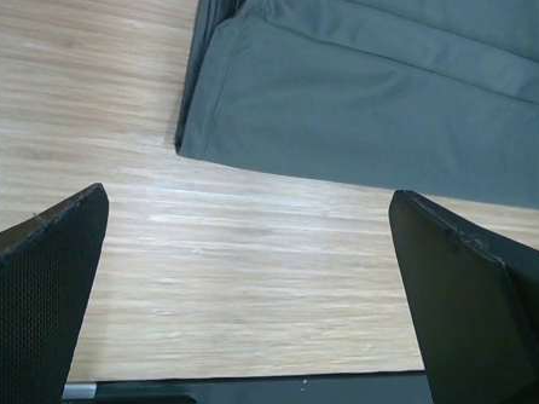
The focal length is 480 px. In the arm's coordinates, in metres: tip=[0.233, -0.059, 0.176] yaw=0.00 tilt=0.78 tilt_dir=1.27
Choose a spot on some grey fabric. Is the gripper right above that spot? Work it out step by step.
Grey fabric: at (424, 13)
Where the gripper would land: (184, 130)
Error right in the image ≈ 0.174 m
Error up in the image ≈ 0.079 m
Image right, in the arm's axes = (cos(yaw), sin(yaw)) = (cos(0.00), sin(0.00)) = (1.000, 0.000)
Image up, in the arm's axes = (-sin(yaw), cos(yaw)) = (0.000, 1.000)
Move = error right × image right + error up × image up = 0.174 × (1.000, 0.000) + 0.079 × (0.000, 1.000) = (0.174, 0.079) m
New position = tip + move = (0.233, -0.059) + (0.174, 0.079) = (0.407, 0.020) m
Length of the move = √(0.174² + 0.079²) = 0.191 m
Lined up (within 0.02 m)? 0.191 ≥ 0.02, so no
